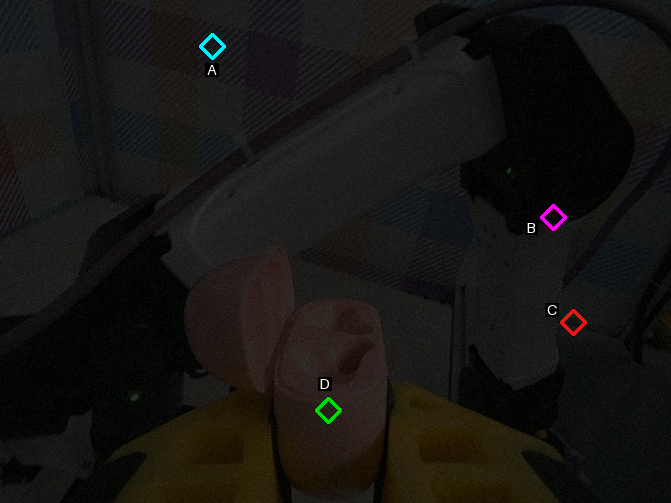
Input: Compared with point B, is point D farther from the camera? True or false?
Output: False.
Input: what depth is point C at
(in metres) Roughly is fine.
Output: Approximately 0.71 m.
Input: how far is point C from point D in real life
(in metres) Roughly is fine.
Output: Approximately 0.78 m.
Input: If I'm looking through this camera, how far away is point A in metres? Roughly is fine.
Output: Approximately 0.67 m.
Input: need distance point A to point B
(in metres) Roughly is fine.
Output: Approximately 0.63 m.
